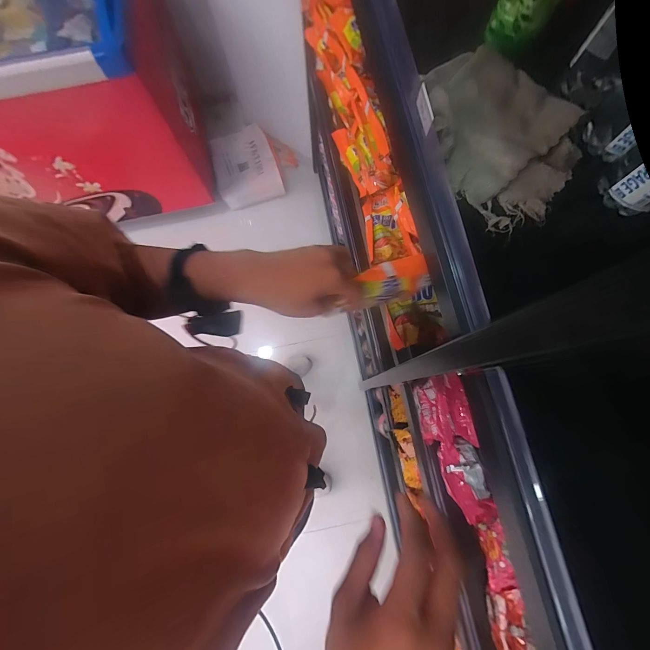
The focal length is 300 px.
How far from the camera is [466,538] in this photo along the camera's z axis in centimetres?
55.9

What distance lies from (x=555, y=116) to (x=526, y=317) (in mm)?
283

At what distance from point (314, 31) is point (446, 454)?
90.3cm

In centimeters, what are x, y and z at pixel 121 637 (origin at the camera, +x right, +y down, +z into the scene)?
(-10.3, 15.8, 15.3)

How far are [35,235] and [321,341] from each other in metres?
1.24

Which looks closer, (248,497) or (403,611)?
(403,611)

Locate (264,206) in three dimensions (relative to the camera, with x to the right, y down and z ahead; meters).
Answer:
(-0.334, -0.656, 1.685)

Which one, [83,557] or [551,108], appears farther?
[551,108]

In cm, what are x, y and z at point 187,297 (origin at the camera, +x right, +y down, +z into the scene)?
(-17.3, -3.5, 38.3)

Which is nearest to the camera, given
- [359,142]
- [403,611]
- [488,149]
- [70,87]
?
[403,611]

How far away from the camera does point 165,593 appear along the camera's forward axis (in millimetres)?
177

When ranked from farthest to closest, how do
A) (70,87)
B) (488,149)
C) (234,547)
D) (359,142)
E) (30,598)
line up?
(70,87)
(359,142)
(488,149)
(234,547)
(30,598)

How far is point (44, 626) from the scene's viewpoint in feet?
0.47

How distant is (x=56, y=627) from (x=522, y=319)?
600mm

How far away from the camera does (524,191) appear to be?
334mm

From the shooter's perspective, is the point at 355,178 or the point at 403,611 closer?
the point at 403,611

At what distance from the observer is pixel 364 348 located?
125.0 cm

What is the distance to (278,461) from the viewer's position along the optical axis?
34.1 cm

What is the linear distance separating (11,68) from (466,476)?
7.102ft

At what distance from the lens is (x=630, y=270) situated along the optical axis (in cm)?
41.4

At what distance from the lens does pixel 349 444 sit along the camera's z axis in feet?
4.54

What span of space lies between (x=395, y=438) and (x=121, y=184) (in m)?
1.80

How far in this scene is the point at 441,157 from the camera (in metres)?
0.33
